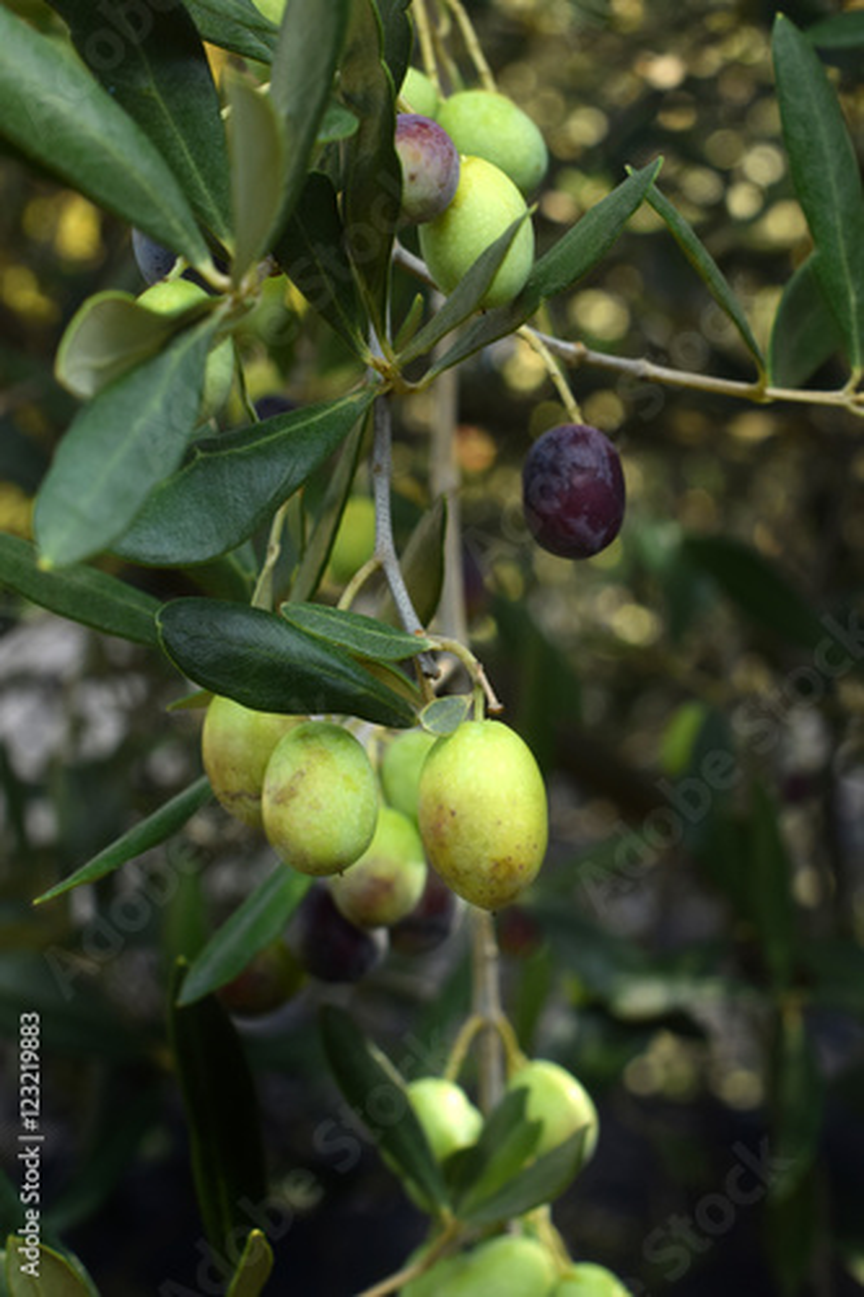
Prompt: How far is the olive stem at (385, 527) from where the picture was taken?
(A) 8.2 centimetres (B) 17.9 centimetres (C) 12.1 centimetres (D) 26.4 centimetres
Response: (D)

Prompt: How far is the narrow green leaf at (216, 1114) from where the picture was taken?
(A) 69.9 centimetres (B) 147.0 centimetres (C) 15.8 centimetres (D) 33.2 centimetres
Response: (D)

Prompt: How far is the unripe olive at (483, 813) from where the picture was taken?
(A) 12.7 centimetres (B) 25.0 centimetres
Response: (B)

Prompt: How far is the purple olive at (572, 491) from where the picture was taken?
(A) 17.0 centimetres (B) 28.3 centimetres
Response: (B)

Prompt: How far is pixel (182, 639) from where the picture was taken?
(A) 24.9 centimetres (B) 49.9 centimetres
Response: (A)

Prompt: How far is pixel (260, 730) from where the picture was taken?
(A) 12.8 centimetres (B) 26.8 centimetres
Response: (B)

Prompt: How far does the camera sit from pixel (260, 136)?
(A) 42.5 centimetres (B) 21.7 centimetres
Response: (B)

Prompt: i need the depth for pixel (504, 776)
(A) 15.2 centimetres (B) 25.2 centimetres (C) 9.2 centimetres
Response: (B)

